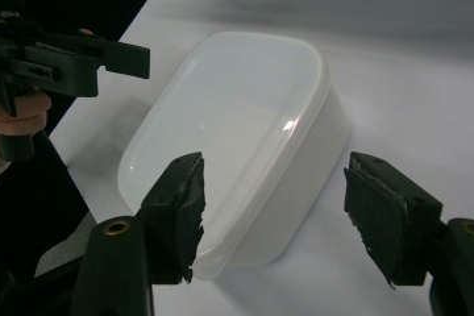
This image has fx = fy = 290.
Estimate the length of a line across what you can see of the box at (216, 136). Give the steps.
Physical size: about 12.1 cm
Endpoints: (158, 98), (314, 202)
Size in the image = sqrt((314 - 158)^2 + (202 - 98)^2) = 187 px
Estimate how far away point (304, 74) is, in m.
0.128
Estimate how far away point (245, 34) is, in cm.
16.4
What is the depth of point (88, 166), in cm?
34.2
